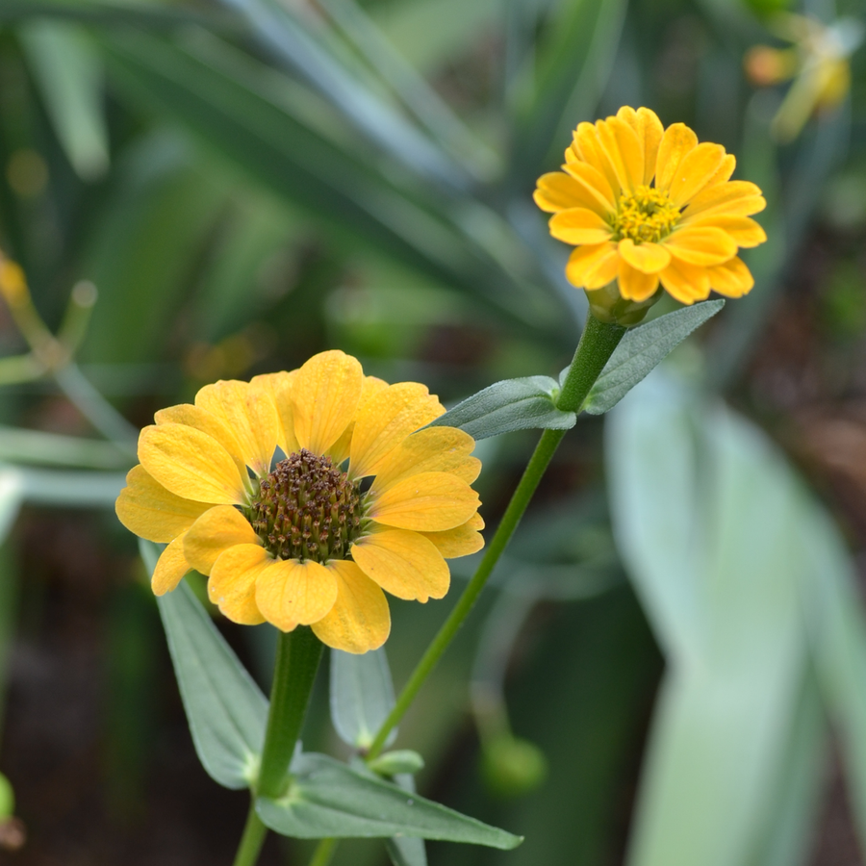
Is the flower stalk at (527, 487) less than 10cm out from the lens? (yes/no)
no
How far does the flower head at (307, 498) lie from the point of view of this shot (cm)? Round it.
About 18cm from the camera.
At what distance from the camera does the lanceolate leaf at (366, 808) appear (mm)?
184mm.
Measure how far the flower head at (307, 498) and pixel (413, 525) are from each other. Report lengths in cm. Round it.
About 2cm, straight-line.
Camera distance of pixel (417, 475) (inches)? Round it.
Close to 7in.
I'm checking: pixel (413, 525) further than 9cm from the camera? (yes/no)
yes
